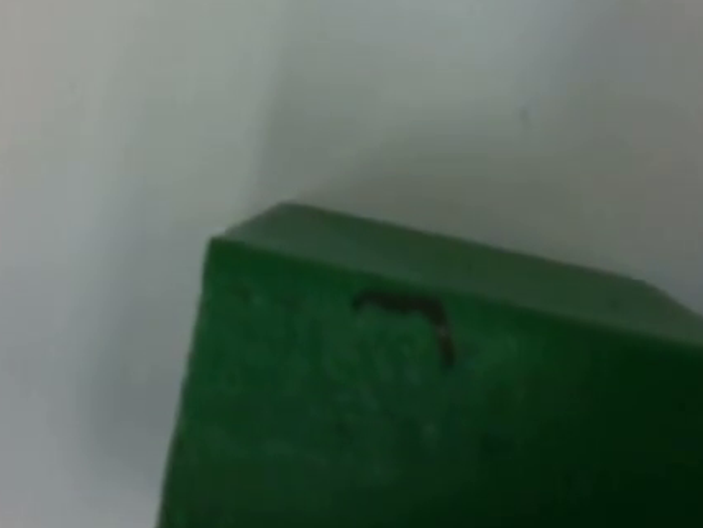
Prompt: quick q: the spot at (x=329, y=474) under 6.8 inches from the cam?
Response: Yes.

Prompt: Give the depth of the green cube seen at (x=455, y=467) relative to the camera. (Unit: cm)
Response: Approximately 9.1 centimeters.

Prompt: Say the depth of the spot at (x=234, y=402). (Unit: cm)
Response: Looks like 9.3 centimeters.

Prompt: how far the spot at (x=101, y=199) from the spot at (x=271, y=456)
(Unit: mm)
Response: About 61 millimeters.

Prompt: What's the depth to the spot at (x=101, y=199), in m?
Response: 0.140 meters from the camera.

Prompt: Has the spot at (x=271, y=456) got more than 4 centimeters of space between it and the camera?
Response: Yes.

